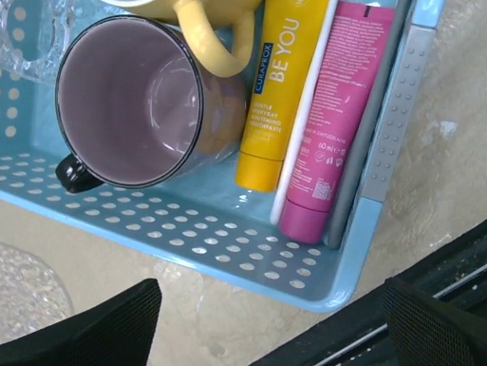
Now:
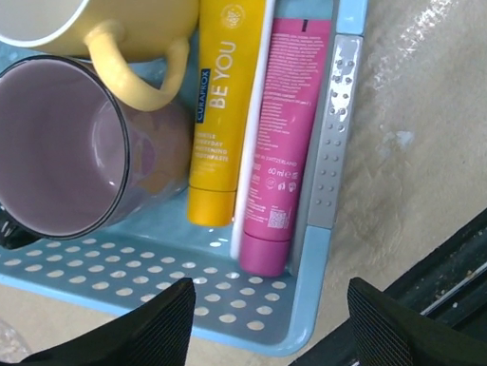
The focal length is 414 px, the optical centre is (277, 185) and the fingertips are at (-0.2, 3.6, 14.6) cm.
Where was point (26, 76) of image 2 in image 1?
[109, 33]
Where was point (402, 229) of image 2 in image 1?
[433, 213]
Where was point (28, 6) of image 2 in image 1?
out of view
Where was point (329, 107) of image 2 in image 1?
[394, 92]
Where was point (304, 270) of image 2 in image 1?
[352, 237]
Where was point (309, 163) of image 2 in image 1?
[358, 142]
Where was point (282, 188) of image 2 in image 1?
[330, 162]
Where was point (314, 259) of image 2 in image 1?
[363, 228]
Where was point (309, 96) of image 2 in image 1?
[365, 79]
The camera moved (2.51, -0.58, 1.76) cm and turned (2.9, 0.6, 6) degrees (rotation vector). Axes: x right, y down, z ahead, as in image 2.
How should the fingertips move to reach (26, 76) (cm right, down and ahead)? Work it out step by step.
Same point in image 1: (109, 33)
Lens distortion: small
With the camera's turn undone = (109, 33) rotated by (-2.9, -0.6, -6) degrees = (93, 74)
Shift in x = 93 - 26 = 67 px
Pixels from centre = 93 - 277 = -184 px
Depth = (focal length * move right - pixels from centre * move ahead) / shift = (414 * 2.51 - (-184) * 1.76) / 67 = (1039.14 - (-323.84)) / 67 = 1362.98 / 67 = 20.3 cm
Right of the camera ≈ -12.5 cm
Down from the camera ≈ -5.4 cm
Offset = (right, down, depth) - fingertips = (-12.5, -5.4, 20.3) - (-0.2, 3.6, 14.6) = (-12.3, -9.0, 5.7) cm
Between the fingers? no
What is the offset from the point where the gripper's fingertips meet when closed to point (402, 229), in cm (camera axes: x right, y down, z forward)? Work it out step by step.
Same point in image 1: (433, 213)
Lens distortion: small
With the camera's turn undone = (433, 213) rotated by (-2.9, -0.6, -6) degrees = (432, 218)
Shift in x = 432 - 402 = 30 px
Pixels from centre = 432 - 277 = 155 px
Depth = (focal length * move right - pixels from centre * move ahead) / shift = (414 * 2.51 - 155 * 1.76) / 30 = (1039.14 - 272.8) / 30 = 766.34 / 30 = 25.5 cm
Right of the camera = (x - centre x) * depth / focal length = (402 - 277) * 25.5 / 414 = 7.7 cm
Down from the camera = (y - centre y) * depth / focal length = (229 - 185) * 25.5 / 414 = 2.7 cm
Offset = (right, down, depth) - fingertips = (7.7, 2.7, 25.5) - (-0.2, 3.6, 14.6) = (7.9, -0.9, 10.9) cm
Between the fingers? no
